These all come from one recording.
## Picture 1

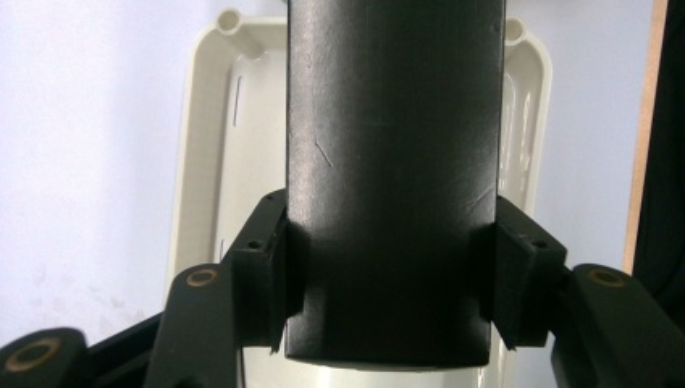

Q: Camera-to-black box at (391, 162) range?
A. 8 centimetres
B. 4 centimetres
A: A
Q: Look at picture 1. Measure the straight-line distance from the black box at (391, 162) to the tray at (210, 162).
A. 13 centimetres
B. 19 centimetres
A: B
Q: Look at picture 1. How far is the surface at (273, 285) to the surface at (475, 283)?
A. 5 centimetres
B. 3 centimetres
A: A
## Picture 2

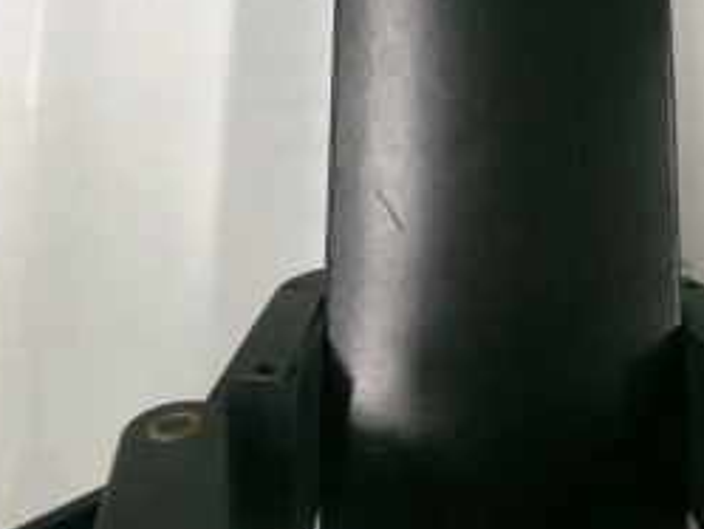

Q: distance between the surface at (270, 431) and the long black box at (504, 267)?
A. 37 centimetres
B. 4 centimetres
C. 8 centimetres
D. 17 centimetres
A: B
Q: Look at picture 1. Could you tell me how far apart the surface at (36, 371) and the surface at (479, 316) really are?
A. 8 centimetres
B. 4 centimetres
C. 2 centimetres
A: A
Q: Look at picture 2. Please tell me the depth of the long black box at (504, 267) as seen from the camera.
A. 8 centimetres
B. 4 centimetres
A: A
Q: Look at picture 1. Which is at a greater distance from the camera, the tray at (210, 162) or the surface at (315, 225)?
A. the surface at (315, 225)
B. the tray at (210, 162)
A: B
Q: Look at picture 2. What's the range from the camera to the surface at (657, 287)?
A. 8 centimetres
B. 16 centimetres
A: A
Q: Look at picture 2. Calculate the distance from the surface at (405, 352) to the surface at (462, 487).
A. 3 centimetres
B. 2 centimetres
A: B
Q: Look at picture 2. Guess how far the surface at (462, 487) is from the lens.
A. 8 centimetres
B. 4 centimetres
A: A
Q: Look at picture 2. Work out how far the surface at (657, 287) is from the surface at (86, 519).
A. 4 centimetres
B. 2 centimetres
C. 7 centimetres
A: C
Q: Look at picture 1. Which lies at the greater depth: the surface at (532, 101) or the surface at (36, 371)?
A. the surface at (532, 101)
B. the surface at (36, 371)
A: A
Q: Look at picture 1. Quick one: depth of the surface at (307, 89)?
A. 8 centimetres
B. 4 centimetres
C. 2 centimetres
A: A
